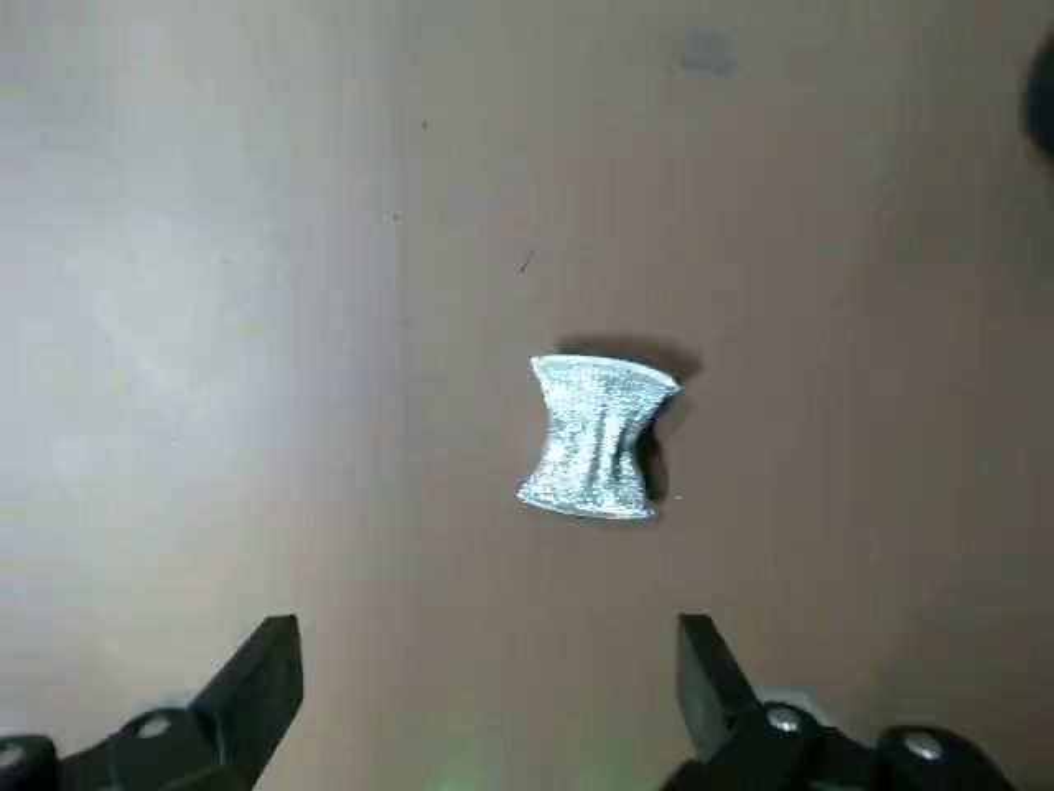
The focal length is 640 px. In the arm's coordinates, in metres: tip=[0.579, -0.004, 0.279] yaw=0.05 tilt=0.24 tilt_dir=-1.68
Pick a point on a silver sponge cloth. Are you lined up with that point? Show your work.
Silver sponge cloth: at (601, 399)
Going straight down, the gripper lands at: (533, 335)
Error right in the picture ~ 0.043 m
Error up in the picture ~ -0.034 m
Picture right, in the arm's axes = (cos(yaw), sin(yaw)) = (cos(0.05), sin(0.05)) = (0.999, 0.050)
Picture up, in the arm's axes = (-sin(yaw), cos(yaw)) = (-0.050, 0.999)
Move = error right * picture right + error up * picture up = 0.043 * (0.999, 0.050) + (-0.034) * (-0.050, 0.999) = (0.045, -0.032) m
Goal = tip + move = (0.579, -0.004) + (0.045, -0.032) = (0.624, -0.036) m
Length of the move = sqrt(0.045**2 + (-0.032)**2) = 0.055 m
Lined up (within 0.02 m)? 0.055 >= 0.02, so no
